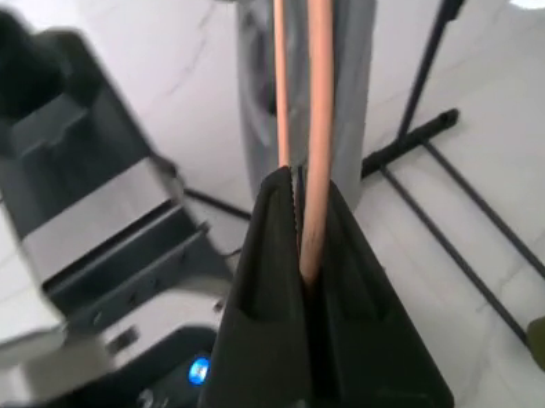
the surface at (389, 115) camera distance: 126.9 cm.
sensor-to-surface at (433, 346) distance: 100.1 cm.
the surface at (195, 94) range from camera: 132.0 cm.
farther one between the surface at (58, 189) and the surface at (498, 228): The surface at (498, 228).
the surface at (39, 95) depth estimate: 42.5 cm.
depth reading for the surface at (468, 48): 134.8 cm.
